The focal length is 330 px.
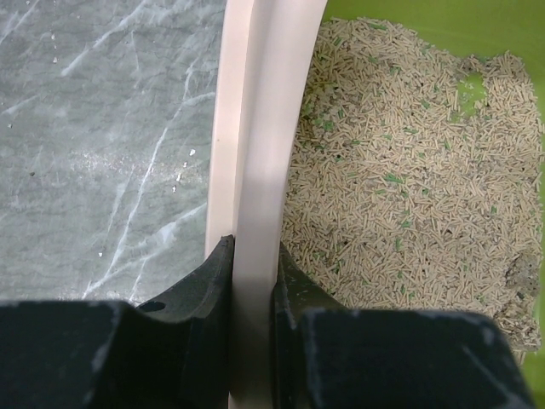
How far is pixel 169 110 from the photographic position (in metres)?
0.236

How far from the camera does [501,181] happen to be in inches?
10.20

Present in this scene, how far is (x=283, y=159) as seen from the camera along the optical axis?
0.089 metres

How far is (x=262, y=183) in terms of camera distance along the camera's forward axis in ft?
0.297

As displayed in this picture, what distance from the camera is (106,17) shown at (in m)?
0.231

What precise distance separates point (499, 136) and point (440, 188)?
0.066m

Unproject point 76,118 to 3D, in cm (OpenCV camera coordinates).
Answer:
(-13.4, -6.0, 22.7)

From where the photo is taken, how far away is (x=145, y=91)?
0.233 meters

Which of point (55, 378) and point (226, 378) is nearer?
point (55, 378)

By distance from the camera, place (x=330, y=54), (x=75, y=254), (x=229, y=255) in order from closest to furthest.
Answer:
(x=229, y=255)
(x=75, y=254)
(x=330, y=54)

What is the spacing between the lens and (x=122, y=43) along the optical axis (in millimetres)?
232

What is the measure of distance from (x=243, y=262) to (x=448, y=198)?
21.4cm

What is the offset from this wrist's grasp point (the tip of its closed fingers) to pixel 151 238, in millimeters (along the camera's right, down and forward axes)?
(-78, 4, 84)

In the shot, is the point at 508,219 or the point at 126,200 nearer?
the point at 126,200

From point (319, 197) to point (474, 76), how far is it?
0.526 feet

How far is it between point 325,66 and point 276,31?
0.609ft

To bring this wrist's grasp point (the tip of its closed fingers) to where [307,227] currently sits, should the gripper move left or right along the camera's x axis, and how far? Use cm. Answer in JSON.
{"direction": "right", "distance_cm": 3.2}

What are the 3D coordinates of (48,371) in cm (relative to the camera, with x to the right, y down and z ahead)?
(-2.0, 1.5, 3.0)

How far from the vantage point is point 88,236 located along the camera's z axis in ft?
0.747

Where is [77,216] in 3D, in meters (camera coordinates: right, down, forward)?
(-0.133, 0.006, 0.227)

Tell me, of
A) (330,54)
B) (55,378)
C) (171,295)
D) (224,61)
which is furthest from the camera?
(330,54)

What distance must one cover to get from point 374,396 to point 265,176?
2.64 inches

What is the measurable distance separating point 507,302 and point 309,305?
0.255 m

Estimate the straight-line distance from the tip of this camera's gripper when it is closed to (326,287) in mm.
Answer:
109

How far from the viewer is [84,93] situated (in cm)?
22.8

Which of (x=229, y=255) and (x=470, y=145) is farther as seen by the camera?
(x=470, y=145)

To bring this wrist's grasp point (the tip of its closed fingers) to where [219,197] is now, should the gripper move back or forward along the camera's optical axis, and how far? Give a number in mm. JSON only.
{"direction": "forward", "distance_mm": 25}
